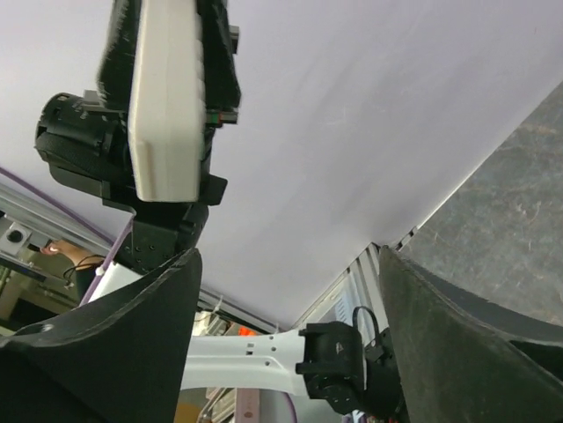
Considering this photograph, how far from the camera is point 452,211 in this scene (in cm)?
58.7

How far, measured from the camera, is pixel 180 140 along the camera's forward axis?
0.362 feet

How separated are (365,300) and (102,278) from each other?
45.3 centimetres

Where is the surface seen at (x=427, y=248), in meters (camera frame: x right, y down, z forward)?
(0.232, 0.058, 0.595)

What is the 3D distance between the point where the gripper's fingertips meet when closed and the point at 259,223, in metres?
0.585

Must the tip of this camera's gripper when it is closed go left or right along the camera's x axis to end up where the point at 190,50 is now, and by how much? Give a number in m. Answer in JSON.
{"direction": "left", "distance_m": 0.034}

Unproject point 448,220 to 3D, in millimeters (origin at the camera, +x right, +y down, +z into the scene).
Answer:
(261, 15, 584)

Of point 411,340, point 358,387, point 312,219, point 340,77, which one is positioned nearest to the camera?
point 411,340

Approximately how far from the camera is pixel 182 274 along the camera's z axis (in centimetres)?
12.5

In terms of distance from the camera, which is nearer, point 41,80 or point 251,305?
point 41,80

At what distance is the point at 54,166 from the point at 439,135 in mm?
573

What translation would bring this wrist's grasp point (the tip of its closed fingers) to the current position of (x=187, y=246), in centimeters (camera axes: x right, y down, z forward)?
(-8.3, 1.2, 18.0)

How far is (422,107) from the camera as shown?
61.9 cm

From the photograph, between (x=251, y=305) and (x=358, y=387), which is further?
(x=251, y=305)

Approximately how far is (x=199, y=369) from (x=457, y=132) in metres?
0.545

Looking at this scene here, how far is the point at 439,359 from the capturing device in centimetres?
8.8

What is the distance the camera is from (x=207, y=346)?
461mm

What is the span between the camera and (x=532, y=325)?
7.4cm

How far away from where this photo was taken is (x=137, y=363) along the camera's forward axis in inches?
3.57

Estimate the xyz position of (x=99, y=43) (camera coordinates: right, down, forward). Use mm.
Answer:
(-273, -253, 577)

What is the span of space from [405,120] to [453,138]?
0.310 feet

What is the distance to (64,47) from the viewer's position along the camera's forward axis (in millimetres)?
581

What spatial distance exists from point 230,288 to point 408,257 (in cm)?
38.1

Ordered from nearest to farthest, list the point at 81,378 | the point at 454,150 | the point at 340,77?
the point at 81,378 → the point at 340,77 → the point at 454,150

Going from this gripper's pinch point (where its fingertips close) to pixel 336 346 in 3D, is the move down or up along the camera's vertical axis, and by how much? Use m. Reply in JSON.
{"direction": "down", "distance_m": 0.140}

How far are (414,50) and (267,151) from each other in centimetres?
28.2

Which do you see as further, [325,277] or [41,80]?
[325,277]
